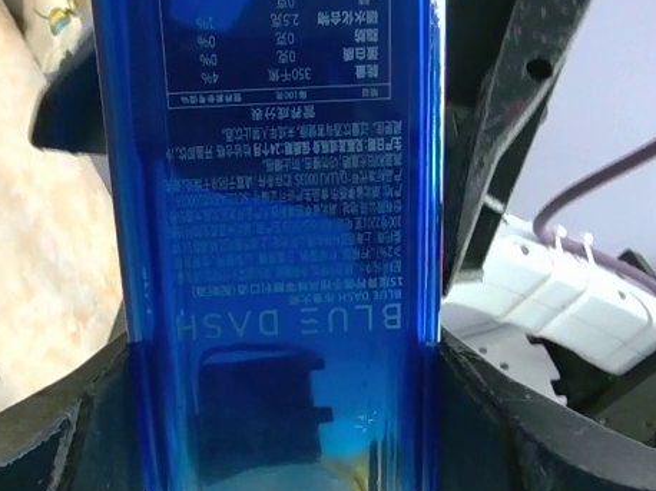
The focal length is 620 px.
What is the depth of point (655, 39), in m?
0.628
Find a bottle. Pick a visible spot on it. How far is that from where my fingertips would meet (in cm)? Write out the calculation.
Where the fingertips would meet: at (291, 338), depth ≈ 14.9 cm
Bottle: at (269, 29), depth ≈ 9.8 cm
Forward = object depth - fingertip depth = 9.8 - 14.9 = -5.1 cm
Right of the fingertips ≈ -0.3 cm
Down from the fingertips ≈ -5.6 cm
Total distance = sqrt(forward^2 + right^2 + down^2) = sqrt((-5.1)^2 + (-0.3)^2 + (-5.6)^2) = 7.6 cm
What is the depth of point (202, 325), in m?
0.109
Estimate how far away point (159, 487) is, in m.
0.117
